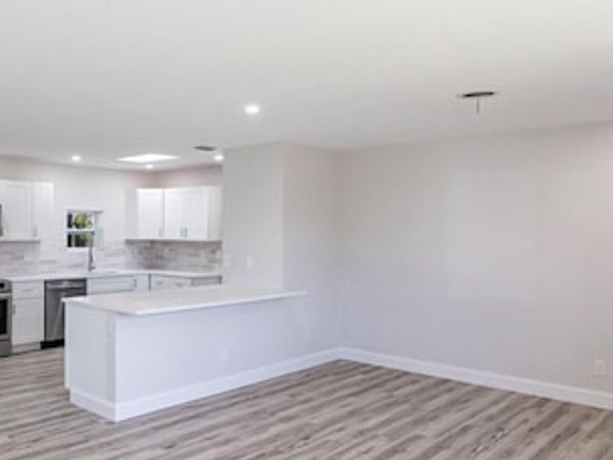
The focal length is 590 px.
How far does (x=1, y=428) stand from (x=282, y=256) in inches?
125

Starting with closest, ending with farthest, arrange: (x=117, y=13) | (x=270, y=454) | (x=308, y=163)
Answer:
(x=117, y=13)
(x=270, y=454)
(x=308, y=163)

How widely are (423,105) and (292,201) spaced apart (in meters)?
2.00

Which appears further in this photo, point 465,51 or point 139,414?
point 139,414

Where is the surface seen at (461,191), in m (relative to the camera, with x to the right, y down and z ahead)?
(1.47, -0.38, 6.41)

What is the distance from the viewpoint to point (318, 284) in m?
6.77

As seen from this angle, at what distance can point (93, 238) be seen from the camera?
8.30m

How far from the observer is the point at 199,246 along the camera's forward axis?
868cm

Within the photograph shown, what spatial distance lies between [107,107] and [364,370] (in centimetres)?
393

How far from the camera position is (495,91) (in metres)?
4.33

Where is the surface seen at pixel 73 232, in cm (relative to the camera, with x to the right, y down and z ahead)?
(-336, 3, 803)

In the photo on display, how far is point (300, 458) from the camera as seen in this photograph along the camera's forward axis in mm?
3999

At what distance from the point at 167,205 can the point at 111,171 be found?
1056mm

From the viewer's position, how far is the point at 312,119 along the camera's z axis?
5120 mm

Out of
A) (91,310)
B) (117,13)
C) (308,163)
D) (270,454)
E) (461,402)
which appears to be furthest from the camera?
(308,163)

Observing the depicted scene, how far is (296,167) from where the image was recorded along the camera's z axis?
641cm

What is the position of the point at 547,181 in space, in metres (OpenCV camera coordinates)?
(2.10, -0.44, 5.95)

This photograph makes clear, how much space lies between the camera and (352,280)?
7.09 metres

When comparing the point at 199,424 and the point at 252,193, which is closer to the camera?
the point at 199,424

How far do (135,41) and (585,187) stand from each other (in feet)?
14.3

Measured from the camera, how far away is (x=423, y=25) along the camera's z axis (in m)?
2.91

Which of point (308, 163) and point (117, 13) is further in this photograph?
point (308, 163)

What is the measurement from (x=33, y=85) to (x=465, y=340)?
4790 mm
